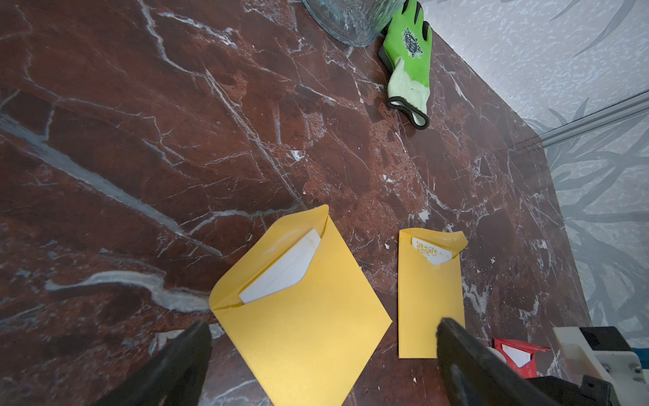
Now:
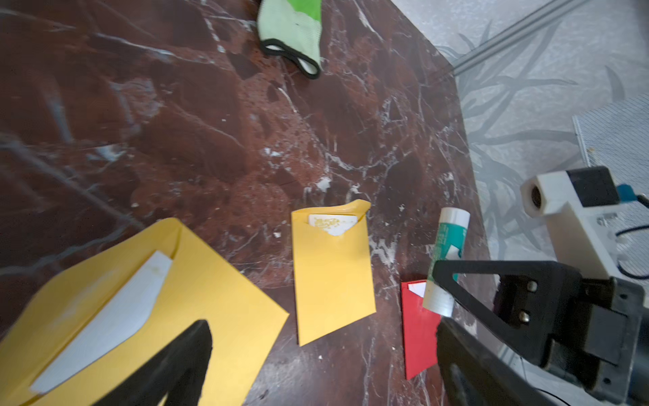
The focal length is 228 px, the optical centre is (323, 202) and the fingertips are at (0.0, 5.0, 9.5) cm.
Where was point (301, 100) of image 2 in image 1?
[409, 144]
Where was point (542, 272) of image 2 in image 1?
out of view
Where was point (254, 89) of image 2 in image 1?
[379, 130]
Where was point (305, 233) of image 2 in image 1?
[408, 253]
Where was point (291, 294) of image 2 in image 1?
[394, 304]
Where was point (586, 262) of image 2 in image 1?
out of view
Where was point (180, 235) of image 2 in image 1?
[327, 222]
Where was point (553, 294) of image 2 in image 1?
out of view
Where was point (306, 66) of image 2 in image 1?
[416, 119]
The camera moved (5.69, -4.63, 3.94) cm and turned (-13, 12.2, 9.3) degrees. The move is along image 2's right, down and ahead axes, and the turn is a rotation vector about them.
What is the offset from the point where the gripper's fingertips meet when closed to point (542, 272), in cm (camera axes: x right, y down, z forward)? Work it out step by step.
In image 1: out of view, so can't triangulate
Estimated depth ~ 15.9 cm
Right of the camera ~ 15.4 cm
Down from the camera ~ 4.6 cm
Offset = (right, down, depth) - fingertips = (15.4, 4.6, 15.9) - (0.0, 5.0, 9.5) = (15.4, -0.4, 6.4) cm
Is that point where the fingertips would close? no
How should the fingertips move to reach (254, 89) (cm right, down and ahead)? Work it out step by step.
In image 1: (379, 130)
Lens distortion: small
With the camera's turn undone = (379, 130) rotated by (13, -12.2, -9.3) degrees = (315, 65)
Disparity in x = 315 - 254 = 61 px
Pixels from centre = 315 - 323 = -8 px
Depth = (focal length * move right - pixels from centre * move ahead) / disparity = (228 * 5.69 - (-8) * 3.94) / 61 = (1297.32 - (-31.52)) / 61 = 1328.84 / 61 = 21.8 cm
Right of the camera ~ -6.6 cm
Down from the camera ~ -10.1 cm
Offset = (right, down, depth) - fingertips = (-6.6, -10.1, 21.8) - (0.0, 5.0, 9.5) = (-6.6, -15.1, 12.3) cm
Is that point where the fingertips would close? no
